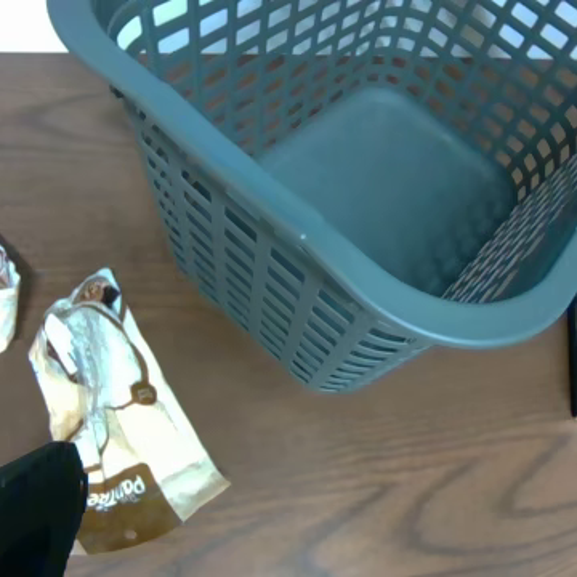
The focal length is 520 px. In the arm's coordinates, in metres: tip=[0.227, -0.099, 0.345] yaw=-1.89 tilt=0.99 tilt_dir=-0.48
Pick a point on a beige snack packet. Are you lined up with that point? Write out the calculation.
Beige snack packet: pixel (114, 409)
Going straight down, the gripper lands at: (217, 552)
Offset right in the picture ~ -0.093 m
Offset up in the picture ~ 0.100 m
Picture right, in the arm's axes = (cos(yaw), sin(yaw)) = (cos(-1.89), sin(-1.89)) = (-0.314, -0.949)
Picture up, in the arm's axes = (-sin(yaw), cos(yaw)) = (0.949, -0.314)
Move = offset right * picture right + offset up * picture up = -0.093 * (-0.314, -0.949) + 0.100 * (0.949, -0.314) = (0.124, 0.057) m
Target = tip + move = (0.227, -0.099) + (0.124, 0.057) = (0.351, -0.042) m
Length of the move = sqrt(0.124**2 + 0.057**2) = 0.136 m
Lined up (within 0.02 m)? 0.136 >= 0.02, so no
